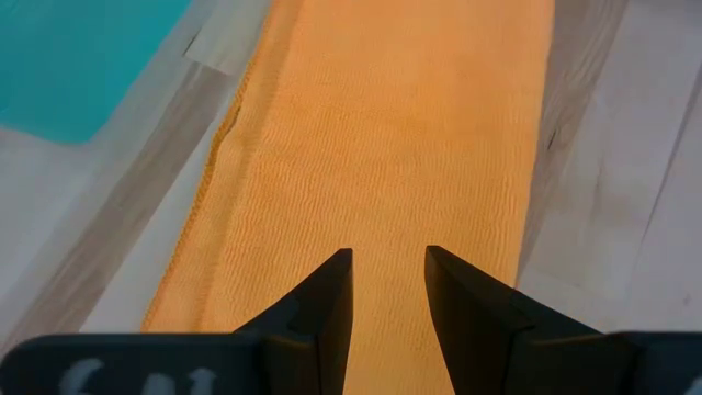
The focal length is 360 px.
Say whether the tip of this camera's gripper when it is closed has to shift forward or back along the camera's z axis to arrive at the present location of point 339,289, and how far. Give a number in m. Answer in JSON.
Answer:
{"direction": "back", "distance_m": 0.033}

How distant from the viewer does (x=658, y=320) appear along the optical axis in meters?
0.16

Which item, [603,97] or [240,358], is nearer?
[240,358]

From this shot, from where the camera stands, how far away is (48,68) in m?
0.16

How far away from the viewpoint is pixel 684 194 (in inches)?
6.76

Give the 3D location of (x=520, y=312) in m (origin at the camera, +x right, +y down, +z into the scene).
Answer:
(0.030, 0.020, 0.064)

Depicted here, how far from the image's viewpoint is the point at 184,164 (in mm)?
189

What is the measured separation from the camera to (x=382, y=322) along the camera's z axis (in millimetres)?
164

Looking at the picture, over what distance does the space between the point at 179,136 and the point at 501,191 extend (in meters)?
0.17

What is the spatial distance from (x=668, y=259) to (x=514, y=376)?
6.39 inches

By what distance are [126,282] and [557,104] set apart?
239 millimetres

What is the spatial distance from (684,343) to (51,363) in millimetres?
62

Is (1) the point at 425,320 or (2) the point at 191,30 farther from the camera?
(2) the point at 191,30

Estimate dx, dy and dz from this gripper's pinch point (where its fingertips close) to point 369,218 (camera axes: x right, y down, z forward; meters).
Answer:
(-0.003, -0.010, 0.067)

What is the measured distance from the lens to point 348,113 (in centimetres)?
19.1

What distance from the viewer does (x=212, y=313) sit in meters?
0.17

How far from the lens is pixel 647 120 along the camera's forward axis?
0.18m

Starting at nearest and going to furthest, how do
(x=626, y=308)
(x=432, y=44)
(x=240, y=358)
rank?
(x=240, y=358) → (x=626, y=308) → (x=432, y=44)

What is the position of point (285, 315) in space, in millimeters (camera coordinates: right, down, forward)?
(-12, 21, 64)

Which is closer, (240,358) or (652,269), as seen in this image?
(240,358)

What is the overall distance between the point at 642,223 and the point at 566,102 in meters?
0.07

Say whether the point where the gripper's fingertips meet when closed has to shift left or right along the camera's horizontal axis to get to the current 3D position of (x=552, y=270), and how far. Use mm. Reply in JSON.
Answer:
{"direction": "right", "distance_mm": 83}

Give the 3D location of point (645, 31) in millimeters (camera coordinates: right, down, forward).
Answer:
(161, -94, 195)

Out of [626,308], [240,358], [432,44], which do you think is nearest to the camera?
[240,358]

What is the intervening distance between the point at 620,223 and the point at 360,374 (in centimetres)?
14.3

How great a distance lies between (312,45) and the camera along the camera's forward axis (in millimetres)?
200

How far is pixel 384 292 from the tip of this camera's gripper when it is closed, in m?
0.06
